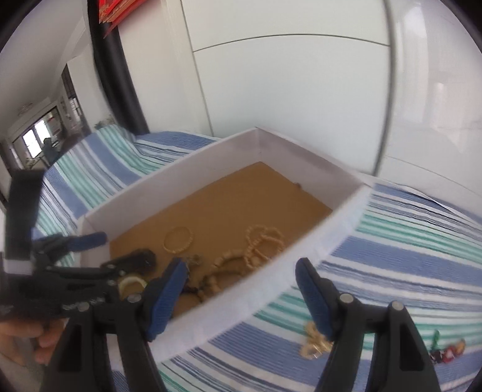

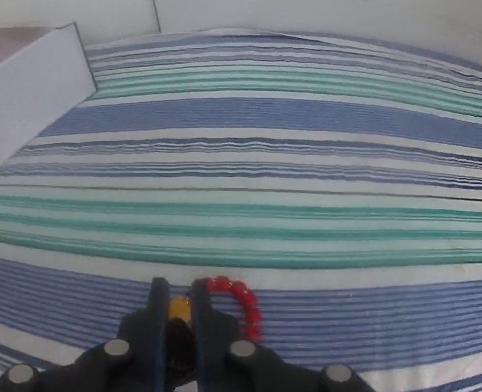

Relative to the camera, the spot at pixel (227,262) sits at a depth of 7.6 in.
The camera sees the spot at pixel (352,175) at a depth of 9.4 in.
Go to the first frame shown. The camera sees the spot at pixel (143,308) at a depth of 2.5 in.
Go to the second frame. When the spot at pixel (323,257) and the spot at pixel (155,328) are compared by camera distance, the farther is the spot at pixel (323,257).
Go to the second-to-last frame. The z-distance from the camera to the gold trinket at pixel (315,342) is 7.0 in.
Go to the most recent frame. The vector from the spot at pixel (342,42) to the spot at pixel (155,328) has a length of 17.9 in.
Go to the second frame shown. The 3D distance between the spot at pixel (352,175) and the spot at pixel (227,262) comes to 4.8 in.
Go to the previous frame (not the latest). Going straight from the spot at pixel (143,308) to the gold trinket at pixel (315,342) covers 9.1 in.
